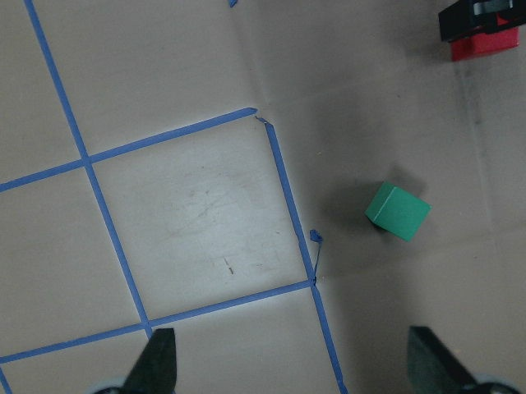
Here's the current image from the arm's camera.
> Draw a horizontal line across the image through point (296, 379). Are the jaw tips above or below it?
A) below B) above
B)
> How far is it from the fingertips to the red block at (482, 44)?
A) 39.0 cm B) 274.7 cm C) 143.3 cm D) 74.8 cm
A)
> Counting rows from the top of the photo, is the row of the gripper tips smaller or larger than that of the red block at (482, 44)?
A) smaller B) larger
B)
